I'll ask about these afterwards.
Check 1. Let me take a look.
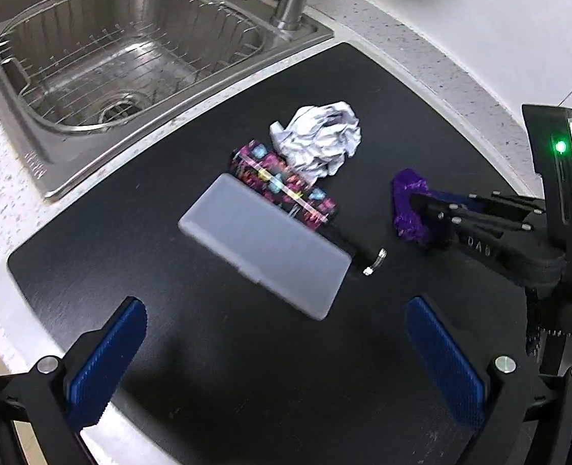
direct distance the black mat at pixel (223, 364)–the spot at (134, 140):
0.17 meters
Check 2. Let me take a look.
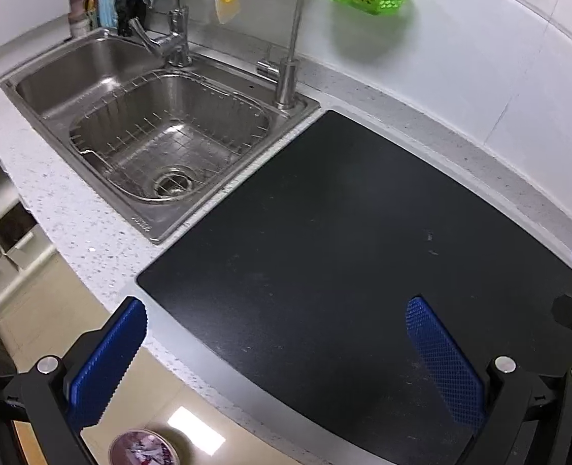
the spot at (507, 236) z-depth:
0.44 meters
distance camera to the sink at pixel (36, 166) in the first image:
0.17 meters
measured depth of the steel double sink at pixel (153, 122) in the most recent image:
0.61 meters
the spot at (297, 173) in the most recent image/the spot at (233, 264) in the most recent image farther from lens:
the spot at (297, 173) in the most recent image
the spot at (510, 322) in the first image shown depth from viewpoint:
0.25 meters
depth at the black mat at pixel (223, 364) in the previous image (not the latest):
0.16 meters
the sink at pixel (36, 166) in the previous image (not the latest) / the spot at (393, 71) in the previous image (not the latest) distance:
0.42 meters
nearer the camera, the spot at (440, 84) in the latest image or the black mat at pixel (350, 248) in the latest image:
the black mat at pixel (350, 248) in the latest image
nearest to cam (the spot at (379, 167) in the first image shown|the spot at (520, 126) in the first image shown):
the spot at (379, 167) in the first image shown
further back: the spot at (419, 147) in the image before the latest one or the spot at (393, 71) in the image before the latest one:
the spot at (393, 71) in the image before the latest one
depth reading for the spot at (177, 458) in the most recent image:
0.67 meters
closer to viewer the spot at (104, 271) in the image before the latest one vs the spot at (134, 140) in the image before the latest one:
the spot at (104, 271) in the image before the latest one
